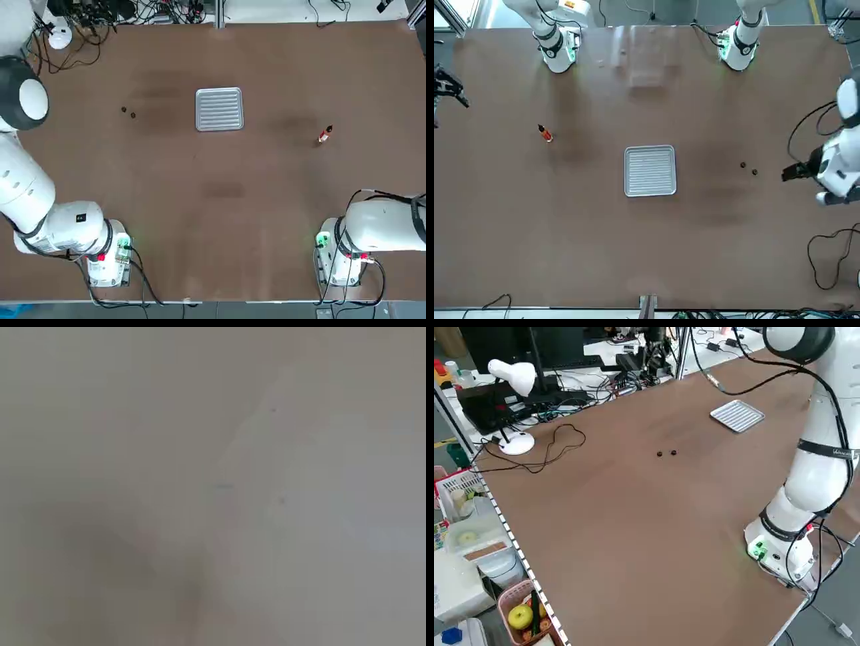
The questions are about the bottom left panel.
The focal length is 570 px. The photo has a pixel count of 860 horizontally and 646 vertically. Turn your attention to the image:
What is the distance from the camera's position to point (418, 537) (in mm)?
602

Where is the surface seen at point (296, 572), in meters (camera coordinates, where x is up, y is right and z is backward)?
(-0.095, 0.092, -0.620)

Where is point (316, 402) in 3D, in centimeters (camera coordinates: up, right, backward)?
(9.2, 11.5, -63.0)

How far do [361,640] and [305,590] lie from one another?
3.22 inches

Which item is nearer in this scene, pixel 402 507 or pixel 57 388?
pixel 402 507

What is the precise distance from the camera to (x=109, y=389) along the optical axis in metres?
0.667

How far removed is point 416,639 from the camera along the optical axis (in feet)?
1.948

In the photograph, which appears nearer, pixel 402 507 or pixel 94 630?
pixel 402 507

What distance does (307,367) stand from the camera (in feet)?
2.083

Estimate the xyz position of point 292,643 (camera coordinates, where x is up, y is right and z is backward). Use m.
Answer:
(-0.172, 0.087, -0.615)

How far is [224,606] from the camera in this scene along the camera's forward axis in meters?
0.629

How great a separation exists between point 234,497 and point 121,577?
0.154 metres

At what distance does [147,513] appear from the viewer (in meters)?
0.650

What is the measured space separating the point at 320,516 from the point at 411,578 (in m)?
0.120

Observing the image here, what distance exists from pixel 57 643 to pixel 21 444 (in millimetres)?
229

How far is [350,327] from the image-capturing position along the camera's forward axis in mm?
631

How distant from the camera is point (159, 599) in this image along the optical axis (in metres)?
0.641

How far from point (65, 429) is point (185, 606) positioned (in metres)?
0.242

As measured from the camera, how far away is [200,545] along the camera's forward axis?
639 mm

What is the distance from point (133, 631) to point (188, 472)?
0.187m
